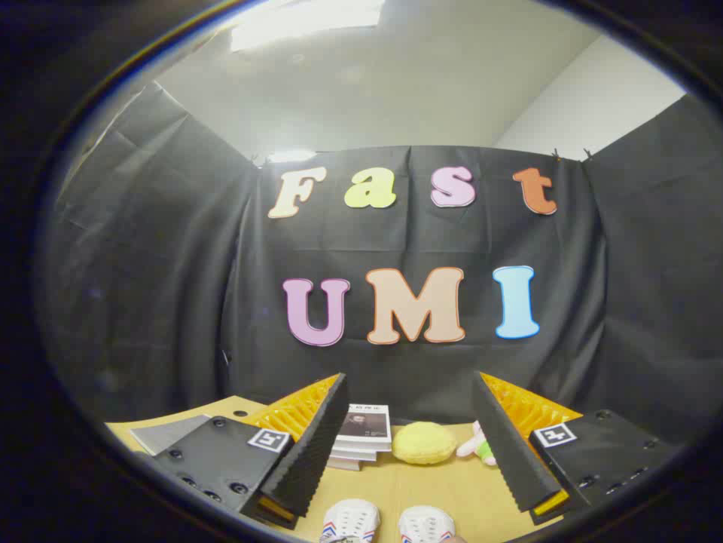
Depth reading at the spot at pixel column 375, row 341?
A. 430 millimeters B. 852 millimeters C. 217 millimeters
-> B
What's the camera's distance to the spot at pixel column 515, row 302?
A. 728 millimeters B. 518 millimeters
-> A
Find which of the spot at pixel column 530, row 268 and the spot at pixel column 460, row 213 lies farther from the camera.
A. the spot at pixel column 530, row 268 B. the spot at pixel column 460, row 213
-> B
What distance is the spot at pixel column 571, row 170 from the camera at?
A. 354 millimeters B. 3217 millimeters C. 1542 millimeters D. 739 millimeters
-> D
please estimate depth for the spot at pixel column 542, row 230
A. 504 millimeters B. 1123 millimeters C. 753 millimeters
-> C
